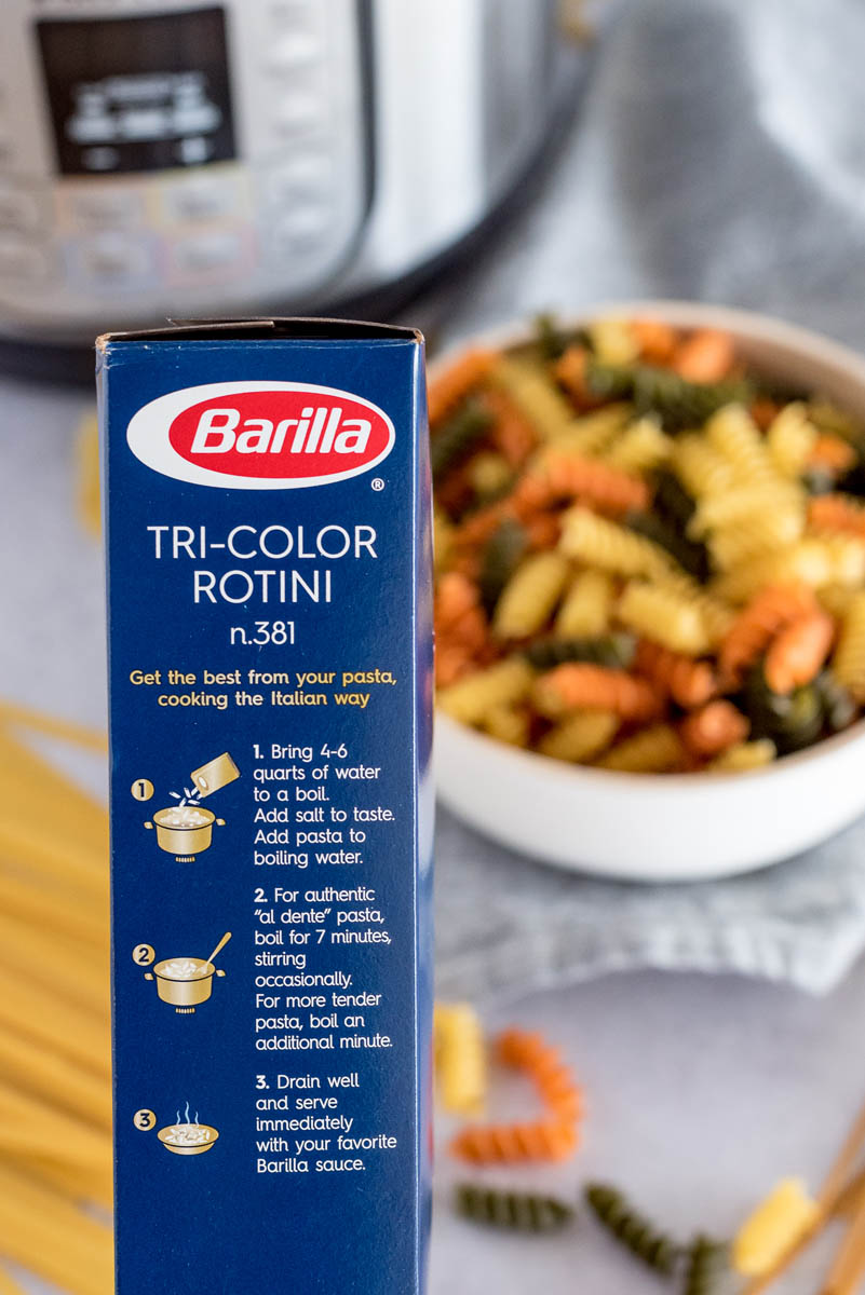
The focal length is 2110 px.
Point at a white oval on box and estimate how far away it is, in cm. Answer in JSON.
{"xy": [260, 434], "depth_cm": 34.3}
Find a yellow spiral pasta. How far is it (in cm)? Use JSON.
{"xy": [610, 545], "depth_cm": 55.4}
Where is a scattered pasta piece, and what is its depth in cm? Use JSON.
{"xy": [515, 1142], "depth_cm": 50.0}
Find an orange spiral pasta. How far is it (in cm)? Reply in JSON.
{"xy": [597, 692], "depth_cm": 52.1}
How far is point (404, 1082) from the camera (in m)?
0.364
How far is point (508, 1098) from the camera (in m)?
0.517
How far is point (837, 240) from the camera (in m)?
0.725
